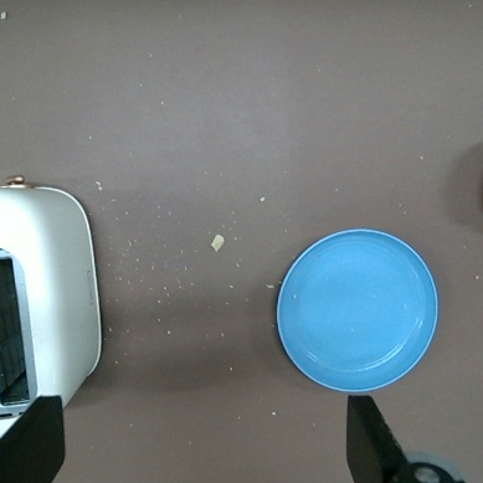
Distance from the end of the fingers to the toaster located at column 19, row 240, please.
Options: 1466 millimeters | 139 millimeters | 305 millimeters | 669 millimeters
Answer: 305 millimeters
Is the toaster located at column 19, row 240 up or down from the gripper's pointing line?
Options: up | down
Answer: up
